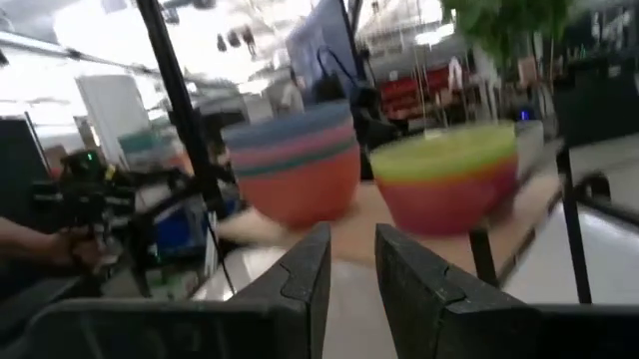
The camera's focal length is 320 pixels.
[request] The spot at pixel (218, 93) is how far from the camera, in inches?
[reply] 143.6
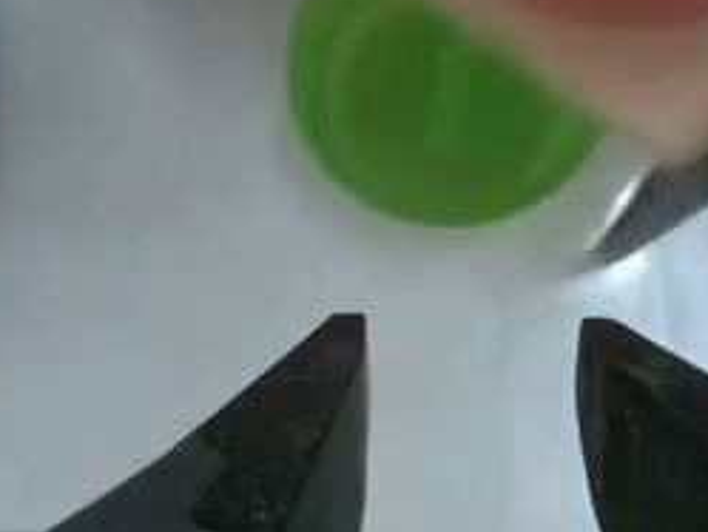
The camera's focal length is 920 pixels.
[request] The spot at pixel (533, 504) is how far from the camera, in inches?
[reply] 14.1
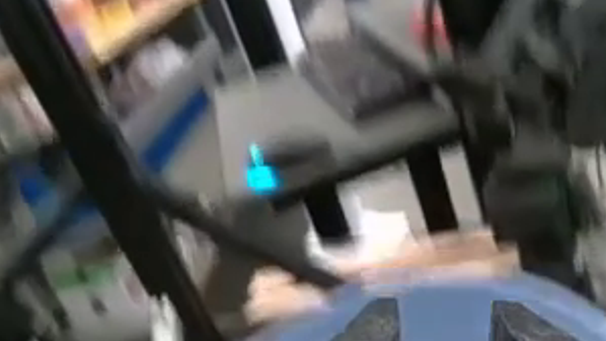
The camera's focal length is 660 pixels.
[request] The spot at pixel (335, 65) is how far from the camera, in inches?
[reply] 44.4
